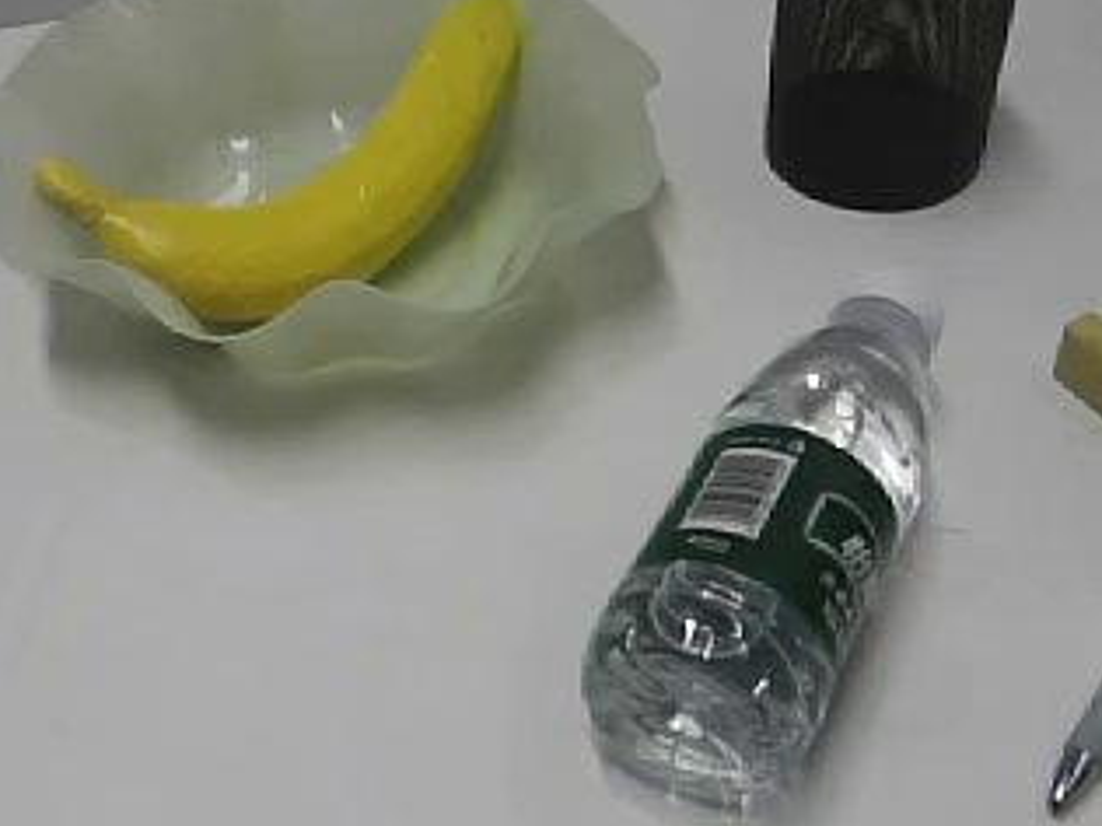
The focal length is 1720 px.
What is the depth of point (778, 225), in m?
0.584
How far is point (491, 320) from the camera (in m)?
0.547
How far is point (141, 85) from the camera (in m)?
0.582
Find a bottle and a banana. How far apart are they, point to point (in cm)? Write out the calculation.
Bottle: at (729, 631), depth ≈ 39.0 cm
Banana: at (239, 264), depth ≈ 52.1 cm
Gap across the image ≈ 17.2 cm
Depth gap = 52.1 − 39.0 = 13.1 cm
Straight-line distance = √(gap across the image² + depth gap²) = √(17.2² + 13.1²) = 21.6 cm
